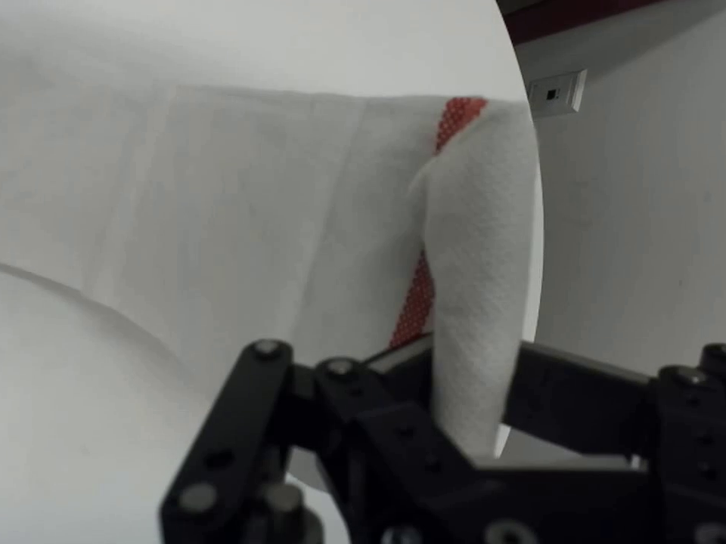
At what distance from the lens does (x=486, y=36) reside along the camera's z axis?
1.712 ft

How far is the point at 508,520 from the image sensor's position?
0.242ft

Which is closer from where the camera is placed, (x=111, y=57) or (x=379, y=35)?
(x=111, y=57)

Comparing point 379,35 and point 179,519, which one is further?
point 379,35

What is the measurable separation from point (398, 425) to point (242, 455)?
0.089ft

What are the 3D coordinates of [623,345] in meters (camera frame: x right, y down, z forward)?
(0.367, 0.104, 0.783)

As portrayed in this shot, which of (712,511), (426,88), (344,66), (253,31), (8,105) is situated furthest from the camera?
(426,88)

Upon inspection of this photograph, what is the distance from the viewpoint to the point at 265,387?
116 millimetres

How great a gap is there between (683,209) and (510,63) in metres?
0.378

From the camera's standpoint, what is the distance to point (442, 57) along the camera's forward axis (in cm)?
50.0

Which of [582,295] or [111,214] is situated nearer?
[111,214]

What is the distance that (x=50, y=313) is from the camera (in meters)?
0.374

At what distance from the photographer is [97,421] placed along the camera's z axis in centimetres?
39.9

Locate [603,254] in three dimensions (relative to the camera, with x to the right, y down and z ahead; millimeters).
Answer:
(360, -26, 833)

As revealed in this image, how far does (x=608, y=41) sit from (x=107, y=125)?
0.817m

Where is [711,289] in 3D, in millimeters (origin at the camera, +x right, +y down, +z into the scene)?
(441, 23, 705)

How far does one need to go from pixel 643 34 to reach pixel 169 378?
841 mm

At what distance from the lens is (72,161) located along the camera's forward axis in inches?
14.43

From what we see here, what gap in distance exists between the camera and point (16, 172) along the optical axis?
353 millimetres

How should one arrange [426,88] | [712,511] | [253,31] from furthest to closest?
[426,88] → [253,31] → [712,511]

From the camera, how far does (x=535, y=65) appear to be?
1.014 m

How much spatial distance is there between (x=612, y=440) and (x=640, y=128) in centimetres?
81.3

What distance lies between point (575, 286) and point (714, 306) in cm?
19.9
